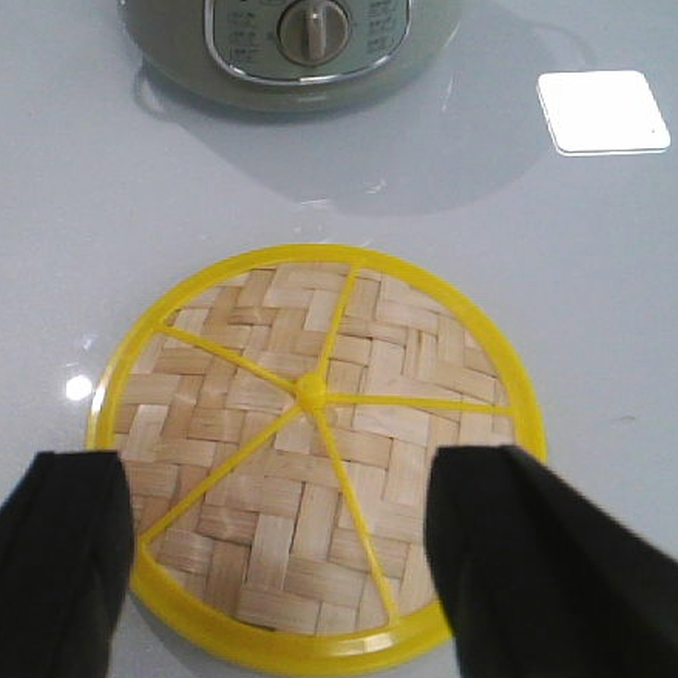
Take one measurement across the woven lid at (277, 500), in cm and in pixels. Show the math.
Real span: about 21.8 cm
Edge pixels: (202, 644), (403, 263)
Span in pixels = sqrt((403 - 202)^2 + (644 - 263)^2) = 431 px
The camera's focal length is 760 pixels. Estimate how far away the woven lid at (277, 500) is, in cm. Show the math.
Depth = focal length * real span / span in pixels = 760 * 21.8 / 431 = 38.4 cm
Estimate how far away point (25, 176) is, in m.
0.499
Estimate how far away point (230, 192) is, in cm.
48.6
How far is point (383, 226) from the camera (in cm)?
46.6
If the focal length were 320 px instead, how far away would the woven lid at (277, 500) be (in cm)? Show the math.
Depth = focal length * real span / span in pixels = 320 * 21.8 / 431 = 16.2 cm
